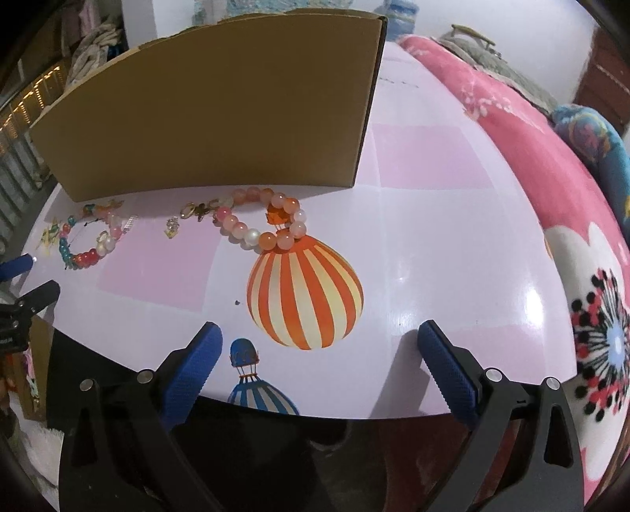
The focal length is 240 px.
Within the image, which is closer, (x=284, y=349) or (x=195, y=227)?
(x=284, y=349)

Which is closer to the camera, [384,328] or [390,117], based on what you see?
[384,328]

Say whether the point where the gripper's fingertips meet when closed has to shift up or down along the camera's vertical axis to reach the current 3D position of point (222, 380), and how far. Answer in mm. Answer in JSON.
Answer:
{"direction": "down", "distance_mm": 22}

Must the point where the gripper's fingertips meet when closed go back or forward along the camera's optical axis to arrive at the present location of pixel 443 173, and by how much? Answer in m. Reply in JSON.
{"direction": "forward", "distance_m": 0.037}

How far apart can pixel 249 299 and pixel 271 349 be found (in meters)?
0.03

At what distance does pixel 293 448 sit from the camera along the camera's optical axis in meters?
0.08

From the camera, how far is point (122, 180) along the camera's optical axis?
14.6cm

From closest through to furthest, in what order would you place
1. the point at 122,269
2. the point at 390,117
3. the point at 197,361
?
the point at 197,361
the point at 122,269
the point at 390,117

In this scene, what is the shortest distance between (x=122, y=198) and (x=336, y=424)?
0.759ft

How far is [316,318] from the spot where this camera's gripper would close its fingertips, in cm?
1.6

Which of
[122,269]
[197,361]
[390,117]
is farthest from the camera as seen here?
[390,117]

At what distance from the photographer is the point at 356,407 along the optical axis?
0.312 feet

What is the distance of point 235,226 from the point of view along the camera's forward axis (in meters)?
0.14

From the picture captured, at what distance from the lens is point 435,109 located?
0.23 m

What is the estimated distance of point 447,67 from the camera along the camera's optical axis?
31.4 cm

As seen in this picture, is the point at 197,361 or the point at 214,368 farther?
the point at 214,368

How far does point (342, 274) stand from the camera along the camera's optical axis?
0.418 feet

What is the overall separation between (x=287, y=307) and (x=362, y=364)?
0.151 ft

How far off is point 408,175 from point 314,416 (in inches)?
6.61

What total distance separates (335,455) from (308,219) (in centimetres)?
12.9

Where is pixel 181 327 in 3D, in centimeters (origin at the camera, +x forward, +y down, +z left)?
(10.9, 3.7, 7.5)

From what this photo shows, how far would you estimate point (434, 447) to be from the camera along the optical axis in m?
0.08

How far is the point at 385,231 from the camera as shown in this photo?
141mm

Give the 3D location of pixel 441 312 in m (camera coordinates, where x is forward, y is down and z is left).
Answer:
(0.115, 0.029, -0.064)

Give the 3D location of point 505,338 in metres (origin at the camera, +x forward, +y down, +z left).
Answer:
(0.102, 0.045, -0.103)

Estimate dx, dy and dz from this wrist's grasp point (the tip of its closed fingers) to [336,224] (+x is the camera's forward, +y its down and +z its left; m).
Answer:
(0.014, -0.056, -0.007)

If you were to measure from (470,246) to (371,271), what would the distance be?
69 mm
